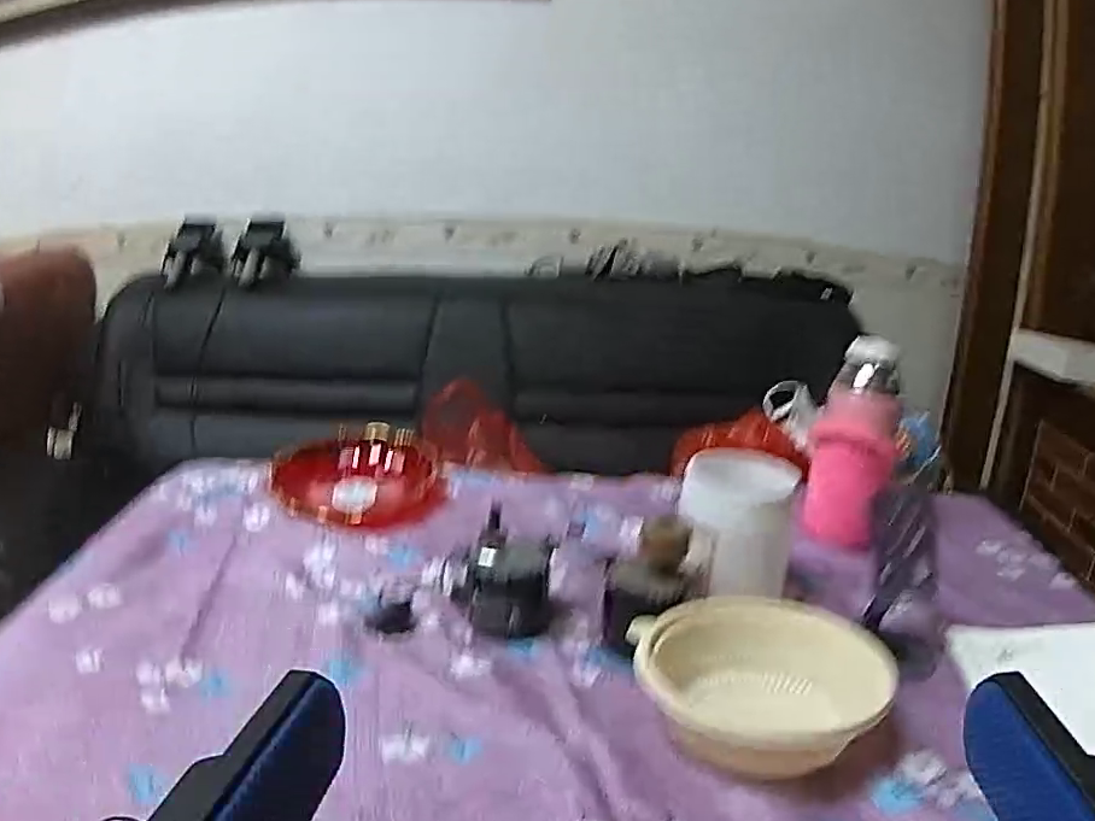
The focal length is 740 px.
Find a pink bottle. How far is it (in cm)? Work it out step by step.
Pixel: (854, 438)
Edge pixels: (822, 541), (888, 343)
Apparent span = sqrt((888 - 822)**2 + (541 - 343)**2) = 209 px
Physical span ~ 18.7 cm
Depth = focal length * physical span / apparent span = 740 * 18.7 / 209 = 66.2 cm
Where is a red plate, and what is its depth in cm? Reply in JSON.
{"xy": [379, 476], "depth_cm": 69.1}
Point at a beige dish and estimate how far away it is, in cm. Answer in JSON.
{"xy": [767, 688], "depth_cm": 44.0}
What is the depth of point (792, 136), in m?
1.712
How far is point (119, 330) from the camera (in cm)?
130.7
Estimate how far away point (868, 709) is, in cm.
37.6
